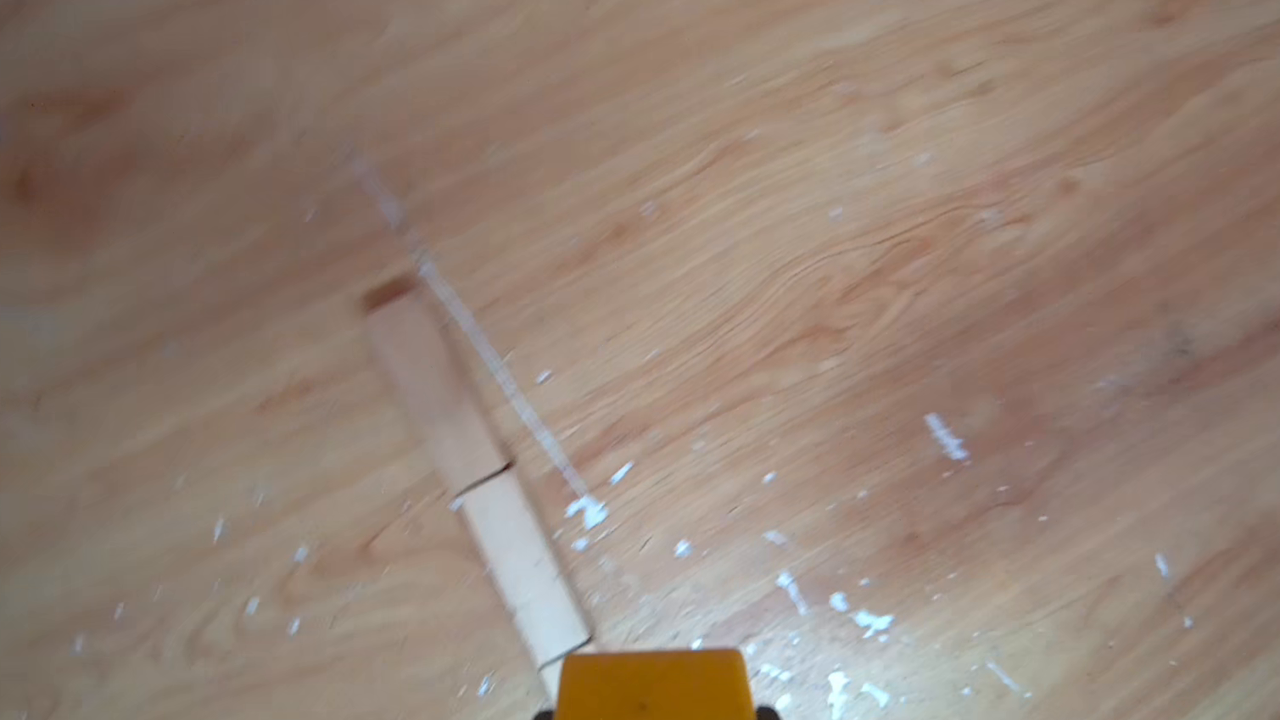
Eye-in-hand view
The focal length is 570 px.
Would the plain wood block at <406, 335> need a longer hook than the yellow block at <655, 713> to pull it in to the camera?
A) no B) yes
B
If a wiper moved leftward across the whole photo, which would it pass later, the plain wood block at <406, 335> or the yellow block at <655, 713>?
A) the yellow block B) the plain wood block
B
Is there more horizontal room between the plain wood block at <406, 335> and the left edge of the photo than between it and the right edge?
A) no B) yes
A
